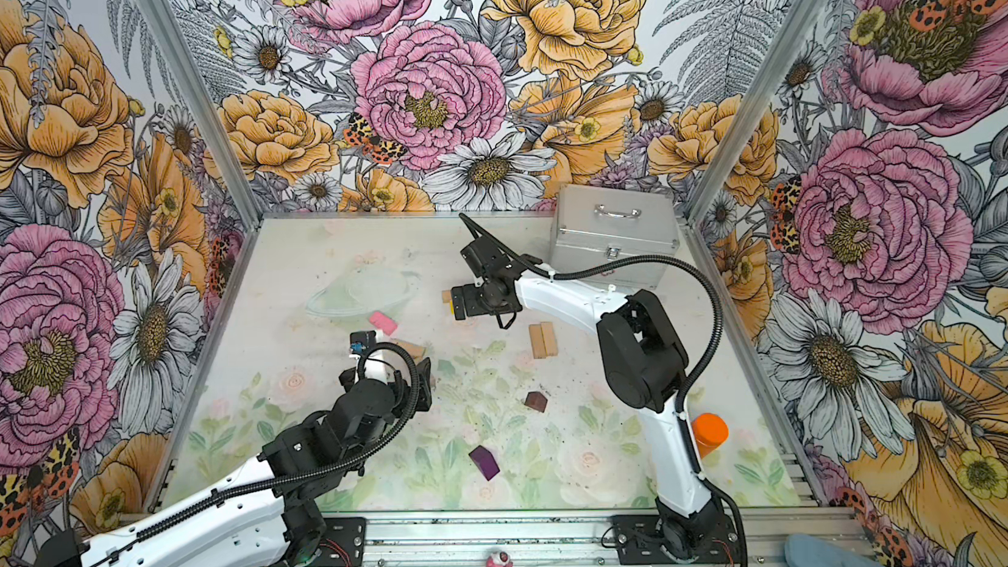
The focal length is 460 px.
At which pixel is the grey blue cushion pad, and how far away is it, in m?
(832, 566), 0.710 m
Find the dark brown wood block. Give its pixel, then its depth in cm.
(535, 400), 89.8 cm
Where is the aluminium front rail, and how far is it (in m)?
(629, 553), 0.741 m
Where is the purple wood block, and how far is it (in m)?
(484, 460), 0.830 m
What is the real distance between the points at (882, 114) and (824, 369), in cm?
44.8
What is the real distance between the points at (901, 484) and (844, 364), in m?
0.19
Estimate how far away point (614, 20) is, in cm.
90.1
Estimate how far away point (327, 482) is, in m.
0.56
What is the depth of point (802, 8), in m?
0.85
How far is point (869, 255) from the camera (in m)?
0.76
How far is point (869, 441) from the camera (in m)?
0.76
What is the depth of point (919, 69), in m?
0.67
